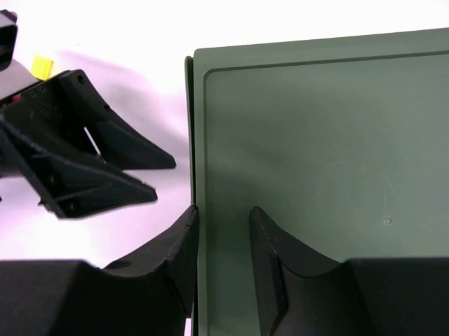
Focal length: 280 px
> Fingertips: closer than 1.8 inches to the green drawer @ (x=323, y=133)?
no
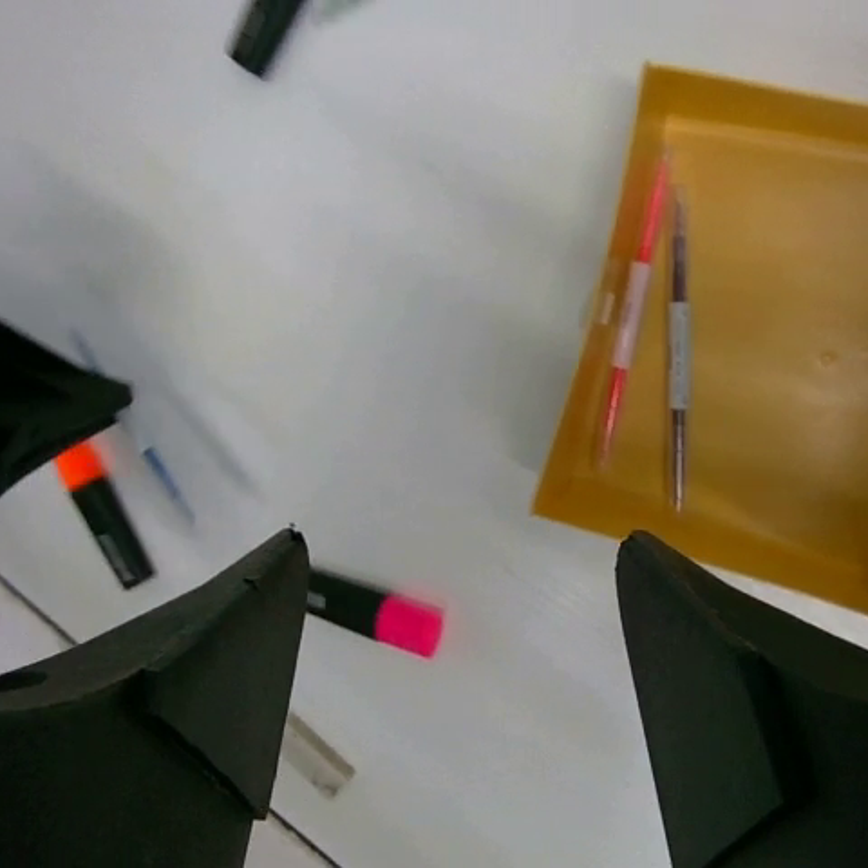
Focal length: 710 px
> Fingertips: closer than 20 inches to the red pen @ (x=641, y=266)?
yes
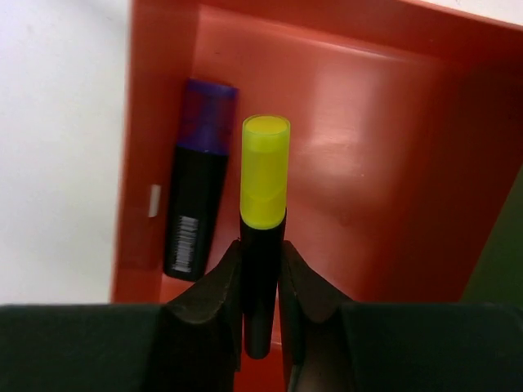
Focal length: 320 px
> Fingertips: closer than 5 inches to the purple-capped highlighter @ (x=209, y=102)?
yes
